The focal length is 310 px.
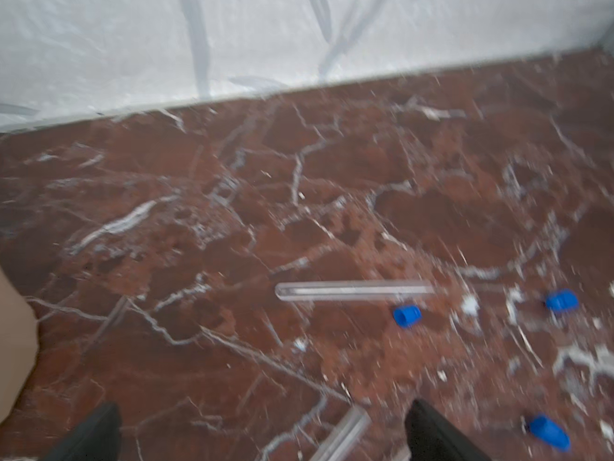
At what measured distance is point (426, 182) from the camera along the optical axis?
16.59 inches

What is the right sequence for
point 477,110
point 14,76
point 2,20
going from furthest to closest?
point 477,110, point 14,76, point 2,20

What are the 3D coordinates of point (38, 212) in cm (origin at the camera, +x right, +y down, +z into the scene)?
(-30.3, -2.0, 31.6)

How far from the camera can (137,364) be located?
0.817 ft

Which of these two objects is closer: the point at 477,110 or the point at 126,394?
the point at 126,394

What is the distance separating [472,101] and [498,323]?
35.3 centimetres

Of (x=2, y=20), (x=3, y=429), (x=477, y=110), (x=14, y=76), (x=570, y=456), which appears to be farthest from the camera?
(x=477, y=110)

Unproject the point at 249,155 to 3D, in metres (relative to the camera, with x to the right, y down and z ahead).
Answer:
(-0.078, -0.091, 0.408)

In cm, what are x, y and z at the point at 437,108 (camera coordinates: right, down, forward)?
(19.3, -17.4, 51.5)

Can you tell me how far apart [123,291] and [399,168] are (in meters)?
0.35

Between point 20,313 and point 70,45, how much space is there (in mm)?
339

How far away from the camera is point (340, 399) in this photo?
0.859ft

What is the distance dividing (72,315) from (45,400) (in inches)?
2.63

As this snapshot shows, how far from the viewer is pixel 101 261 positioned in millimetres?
296

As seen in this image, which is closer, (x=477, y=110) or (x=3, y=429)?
(x=3, y=429)

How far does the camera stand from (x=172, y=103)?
1.477 ft

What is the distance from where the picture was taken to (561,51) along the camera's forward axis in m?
0.67

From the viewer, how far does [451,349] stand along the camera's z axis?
0.30 meters

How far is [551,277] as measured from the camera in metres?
0.36

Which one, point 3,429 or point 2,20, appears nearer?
point 3,429

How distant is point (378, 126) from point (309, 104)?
4.21 inches

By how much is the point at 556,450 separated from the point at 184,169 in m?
0.43

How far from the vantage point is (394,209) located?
38.8 centimetres
